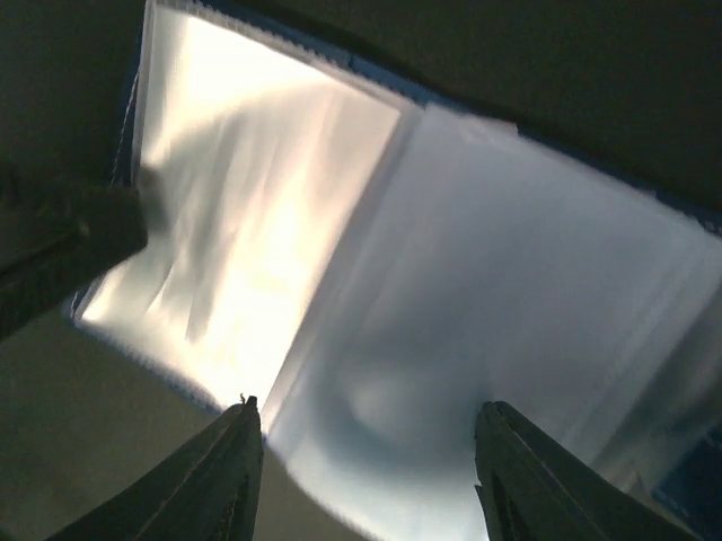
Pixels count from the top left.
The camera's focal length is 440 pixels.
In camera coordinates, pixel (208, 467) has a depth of 67 mm.
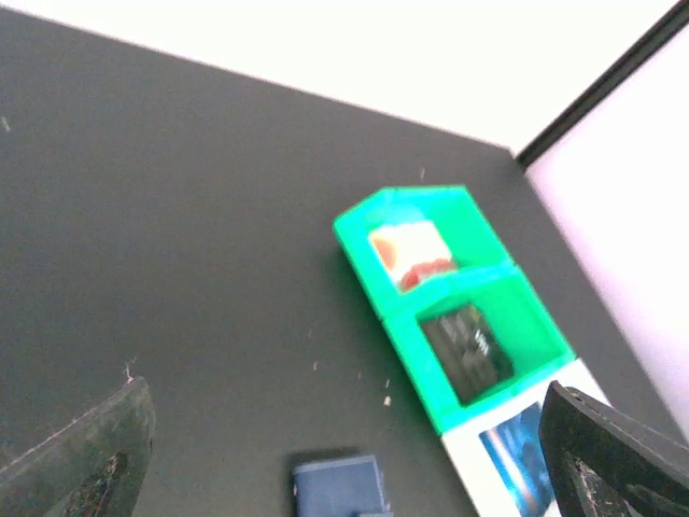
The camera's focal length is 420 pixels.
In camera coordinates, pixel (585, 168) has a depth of 826 mm.
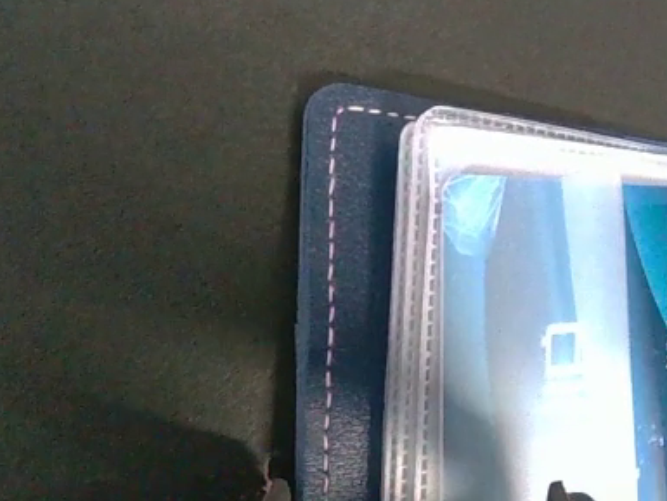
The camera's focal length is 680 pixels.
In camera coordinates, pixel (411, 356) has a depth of 97 mm.
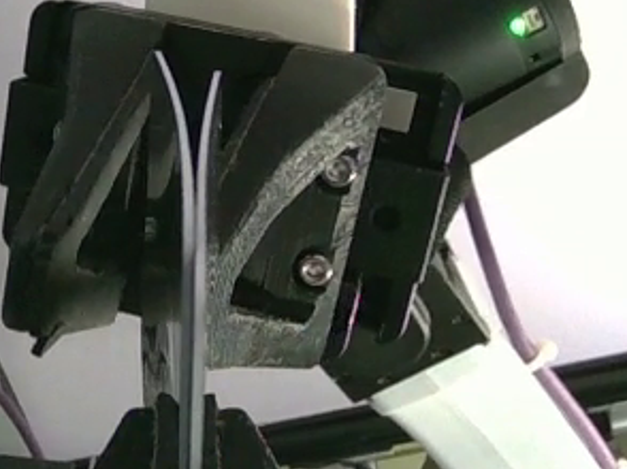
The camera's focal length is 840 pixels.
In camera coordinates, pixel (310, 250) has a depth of 175 mm.
